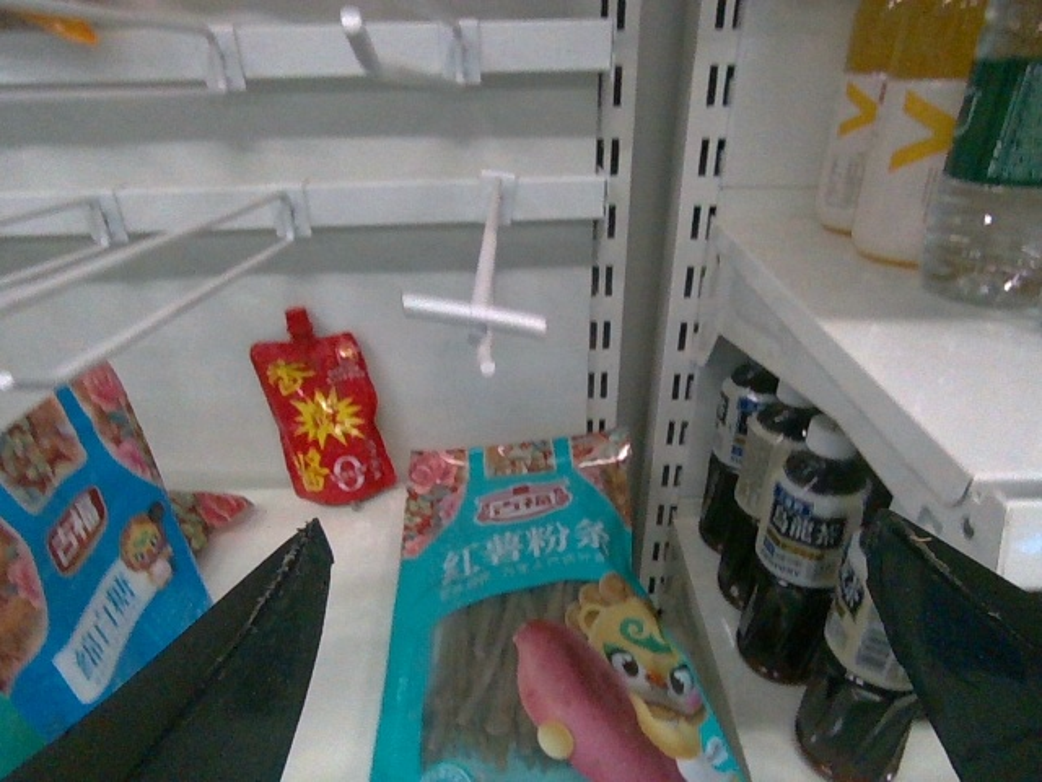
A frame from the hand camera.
From the camera's view, to catch the teal noodle packet seen at (538, 654) before it topples sideways into the red pouch, put the support on its left or right side?
Left.
If the camera may only move in a straight line, which of the red pouch or the blue packet seen at (74, 556) is the longer trip to bump?
The red pouch.
Would the blue packet seen at (74, 556) need a longer hook than the red pouch to pull it in to the camera?
No.
If the arm must approach the blue packet seen at (74, 556) from the side without crossing over the red pouch in the image, should it come from the left or right?
Left.
From the camera's view, would pushing the teal noodle packet seen at (538, 654) on its left side make it slide toward the blue packet seen at (74, 556)?
No.
